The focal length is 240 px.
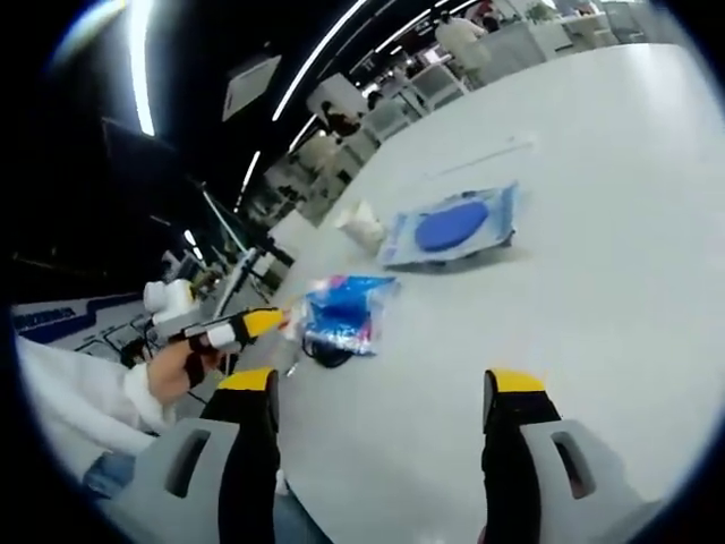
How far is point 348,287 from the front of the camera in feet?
1.095

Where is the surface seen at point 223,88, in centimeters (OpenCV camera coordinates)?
(-200.1, -233.0, 202.6)

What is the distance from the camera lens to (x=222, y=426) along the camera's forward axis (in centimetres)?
5.4

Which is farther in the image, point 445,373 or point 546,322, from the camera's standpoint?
point 445,373

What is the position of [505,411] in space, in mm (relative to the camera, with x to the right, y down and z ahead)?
(46, 51, 64)

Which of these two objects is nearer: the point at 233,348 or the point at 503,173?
the point at 233,348

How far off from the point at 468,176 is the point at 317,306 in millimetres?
312

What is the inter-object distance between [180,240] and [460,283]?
4979mm

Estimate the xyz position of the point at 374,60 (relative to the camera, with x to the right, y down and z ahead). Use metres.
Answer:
(-0.016, -2.904, 2.477)

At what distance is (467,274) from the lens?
238 millimetres

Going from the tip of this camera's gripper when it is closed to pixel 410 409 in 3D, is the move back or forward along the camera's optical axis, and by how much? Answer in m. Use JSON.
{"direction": "forward", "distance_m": 0.056}

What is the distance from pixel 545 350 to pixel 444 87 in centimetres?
263.9

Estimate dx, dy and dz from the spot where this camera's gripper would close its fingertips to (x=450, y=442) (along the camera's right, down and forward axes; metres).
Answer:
(0.045, 0.079, 0.011)

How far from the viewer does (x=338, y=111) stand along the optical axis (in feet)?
10.210

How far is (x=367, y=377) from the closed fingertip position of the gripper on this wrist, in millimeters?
137

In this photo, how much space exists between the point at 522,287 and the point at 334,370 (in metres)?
0.244

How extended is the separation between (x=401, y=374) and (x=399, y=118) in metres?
3.085

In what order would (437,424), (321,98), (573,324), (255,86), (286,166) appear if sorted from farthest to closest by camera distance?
(286,166) > (321,98) > (255,86) > (437,424) > (573,324)

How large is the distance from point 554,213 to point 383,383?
249 millimetres

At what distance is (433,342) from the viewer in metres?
0.217

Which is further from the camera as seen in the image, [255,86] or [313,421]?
[255,86]

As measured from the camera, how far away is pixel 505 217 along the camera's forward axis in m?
0.212

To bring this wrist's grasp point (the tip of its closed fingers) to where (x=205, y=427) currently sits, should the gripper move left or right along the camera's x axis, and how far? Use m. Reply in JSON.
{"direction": "left", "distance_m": 0.067}

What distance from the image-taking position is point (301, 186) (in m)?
5.031

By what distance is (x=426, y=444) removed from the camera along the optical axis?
0.489ft

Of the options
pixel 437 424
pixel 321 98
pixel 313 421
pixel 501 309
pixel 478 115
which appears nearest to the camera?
pixel 437 424

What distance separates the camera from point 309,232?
7.331 feet
